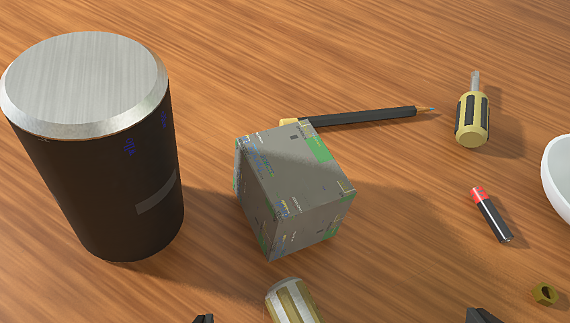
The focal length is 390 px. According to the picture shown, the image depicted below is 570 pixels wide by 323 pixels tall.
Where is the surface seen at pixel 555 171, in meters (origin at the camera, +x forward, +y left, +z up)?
(0.329, -0.226, -0.009)

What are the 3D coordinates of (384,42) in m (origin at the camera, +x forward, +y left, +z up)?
(0.424, -0.107, 0.128)

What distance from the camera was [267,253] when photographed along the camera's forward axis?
249 mm

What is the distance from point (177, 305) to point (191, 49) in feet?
0.785

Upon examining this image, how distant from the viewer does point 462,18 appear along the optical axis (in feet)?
1.572

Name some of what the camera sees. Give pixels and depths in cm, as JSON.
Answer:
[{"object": "battery", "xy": [491, 214], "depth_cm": 29.0}, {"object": "can", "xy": [101, 138], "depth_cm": 15.1}, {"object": "screwdriver", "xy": [472, 116], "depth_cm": 33.2}, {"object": "box", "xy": [290, 188], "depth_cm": 22.3}, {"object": "pencil", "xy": [359, 116], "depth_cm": 33.5}, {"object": "nut", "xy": [548, 291], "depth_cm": 26.5}]

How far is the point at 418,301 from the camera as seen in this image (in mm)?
252

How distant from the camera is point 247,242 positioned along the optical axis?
0.260 meters

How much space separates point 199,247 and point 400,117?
0.678ft

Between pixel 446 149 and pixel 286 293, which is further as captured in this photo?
pixel 446 149

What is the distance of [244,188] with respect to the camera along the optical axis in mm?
255

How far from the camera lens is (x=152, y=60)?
175 mm

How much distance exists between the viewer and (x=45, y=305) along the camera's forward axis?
220mm

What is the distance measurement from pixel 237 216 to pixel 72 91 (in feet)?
0.465

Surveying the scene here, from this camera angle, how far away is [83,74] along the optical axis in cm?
16.3

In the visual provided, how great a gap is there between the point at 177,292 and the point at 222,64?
0.697ft

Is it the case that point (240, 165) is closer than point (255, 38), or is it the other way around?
point (240, 165)

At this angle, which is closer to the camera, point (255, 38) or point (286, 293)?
point (286, 293)
